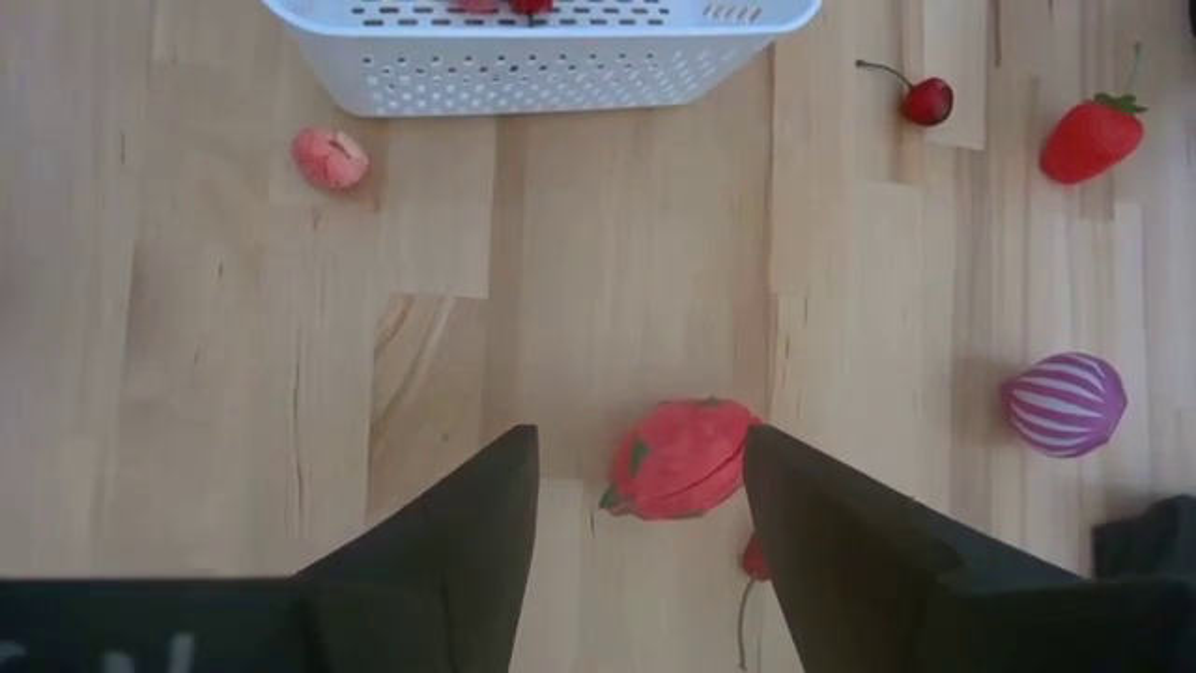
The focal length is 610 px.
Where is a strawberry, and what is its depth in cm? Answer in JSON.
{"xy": [1092, 137], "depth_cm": 32.8}
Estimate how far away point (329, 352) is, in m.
0.251
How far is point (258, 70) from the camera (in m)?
0.250
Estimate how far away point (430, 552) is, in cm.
6.2
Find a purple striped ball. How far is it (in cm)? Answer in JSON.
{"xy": [1066, 404], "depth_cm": 29.8}
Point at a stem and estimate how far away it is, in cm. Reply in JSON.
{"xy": [882, 70], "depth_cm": 32.7}
